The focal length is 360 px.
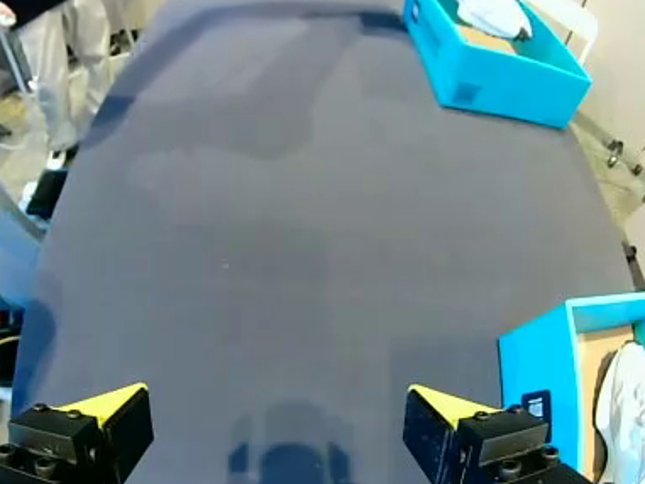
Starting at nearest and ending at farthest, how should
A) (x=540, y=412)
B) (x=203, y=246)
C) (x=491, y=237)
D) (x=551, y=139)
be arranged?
(x=540, y=412)
(x=203, y=246)
(x=491, y=237)
(x=551, y=139)

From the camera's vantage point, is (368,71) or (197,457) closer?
(197,457)

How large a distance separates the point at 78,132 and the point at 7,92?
1493 millimetres

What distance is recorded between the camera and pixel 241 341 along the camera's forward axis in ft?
1.262

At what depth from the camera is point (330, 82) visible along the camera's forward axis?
601 mm

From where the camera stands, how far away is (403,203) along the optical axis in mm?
484

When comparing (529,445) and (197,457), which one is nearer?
(529,445)

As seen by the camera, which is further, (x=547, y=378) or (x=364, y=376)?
(x=364, y=376)

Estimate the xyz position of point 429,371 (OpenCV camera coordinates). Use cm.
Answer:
(12.7, 14.7, 38.1)

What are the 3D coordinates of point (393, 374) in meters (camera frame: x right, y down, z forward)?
(0.083, 0.148, 0.378)

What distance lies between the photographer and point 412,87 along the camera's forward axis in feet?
2.004

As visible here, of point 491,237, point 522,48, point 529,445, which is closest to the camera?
point 529,445

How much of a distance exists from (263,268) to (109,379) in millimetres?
238

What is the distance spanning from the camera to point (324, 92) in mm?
586

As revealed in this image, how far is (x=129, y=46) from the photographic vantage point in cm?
193.5

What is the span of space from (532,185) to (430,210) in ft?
0.710

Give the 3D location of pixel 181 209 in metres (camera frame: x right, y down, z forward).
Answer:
(-0.192, -0.047, 0.462)

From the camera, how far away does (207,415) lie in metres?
0.342

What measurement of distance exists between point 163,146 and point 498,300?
54.3 centimetres

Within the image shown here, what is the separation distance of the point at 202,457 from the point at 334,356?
0.616 ft

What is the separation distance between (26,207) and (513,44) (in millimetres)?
1595

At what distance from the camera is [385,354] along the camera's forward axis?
388mm

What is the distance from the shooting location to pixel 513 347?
1.193 feet
